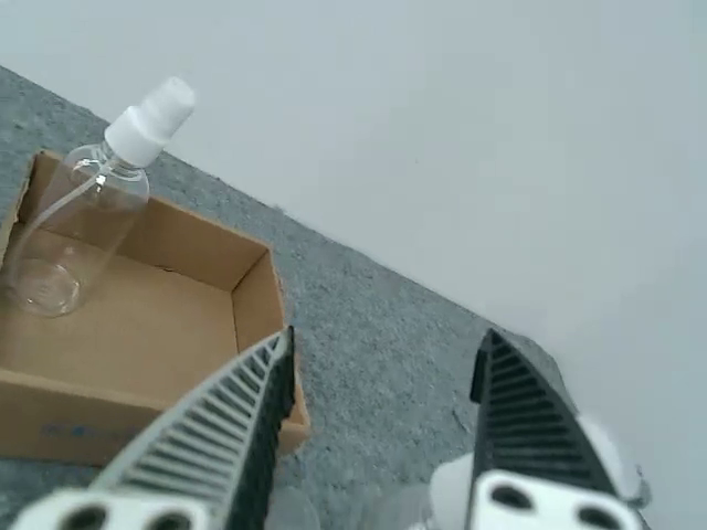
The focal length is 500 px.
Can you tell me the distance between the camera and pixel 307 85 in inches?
20.04

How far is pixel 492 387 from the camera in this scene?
98 mm

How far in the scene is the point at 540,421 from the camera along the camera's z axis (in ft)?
0.28

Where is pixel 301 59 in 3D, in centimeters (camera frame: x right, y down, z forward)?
(-5.0, -20.9, 49.1)

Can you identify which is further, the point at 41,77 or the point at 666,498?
the point at 666,498

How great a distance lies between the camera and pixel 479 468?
80 millimetres

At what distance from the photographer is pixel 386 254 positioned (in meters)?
0.68

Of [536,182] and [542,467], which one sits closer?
[542,467]

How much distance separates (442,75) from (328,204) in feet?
0.64

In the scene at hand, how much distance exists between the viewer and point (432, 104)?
54.1 centimetres

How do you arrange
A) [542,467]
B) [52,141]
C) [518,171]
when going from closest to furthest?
[542,467] < [52,141] < [518,171]

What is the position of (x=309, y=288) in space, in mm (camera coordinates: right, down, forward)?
(-45, 18, 534)

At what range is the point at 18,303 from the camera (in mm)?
315

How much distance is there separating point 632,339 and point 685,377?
96 millimetres

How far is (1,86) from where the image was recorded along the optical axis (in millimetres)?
444

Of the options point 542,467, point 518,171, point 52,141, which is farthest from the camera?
point 518,171

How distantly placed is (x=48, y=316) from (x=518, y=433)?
1.073 ft

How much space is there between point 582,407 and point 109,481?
33.75 inches

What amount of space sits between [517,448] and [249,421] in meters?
0.05

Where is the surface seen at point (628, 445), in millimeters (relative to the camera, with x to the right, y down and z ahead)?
(402, 253, 729)

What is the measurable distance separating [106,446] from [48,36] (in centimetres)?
38.3

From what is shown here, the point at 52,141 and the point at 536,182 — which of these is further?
the point at 536,182

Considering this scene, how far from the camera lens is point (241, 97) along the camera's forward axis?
509 millimetres
